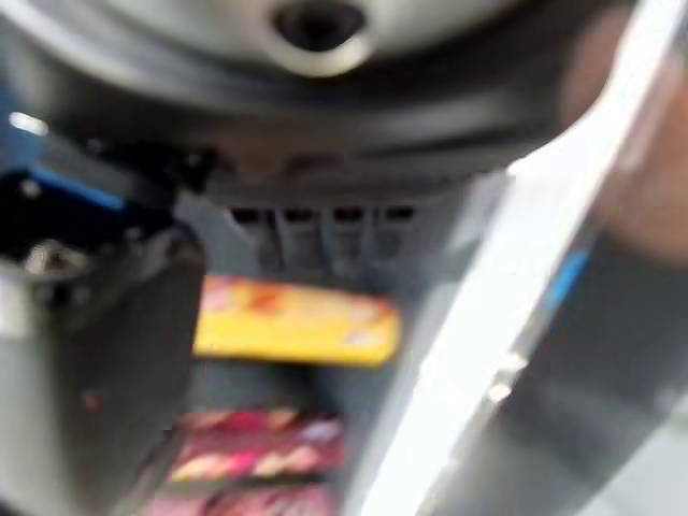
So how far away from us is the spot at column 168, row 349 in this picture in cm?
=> Approx. 9.1 cm.
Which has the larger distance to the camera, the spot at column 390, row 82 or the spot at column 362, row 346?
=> The spot at column 362, row 346.
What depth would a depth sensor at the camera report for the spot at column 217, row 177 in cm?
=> Approx. 6.8 cm.
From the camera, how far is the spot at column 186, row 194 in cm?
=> Approx. 7.5 cm.
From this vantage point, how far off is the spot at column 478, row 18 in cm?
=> Approx. 4.0 cm.
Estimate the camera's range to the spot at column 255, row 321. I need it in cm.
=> Approx. 27.2 cm.
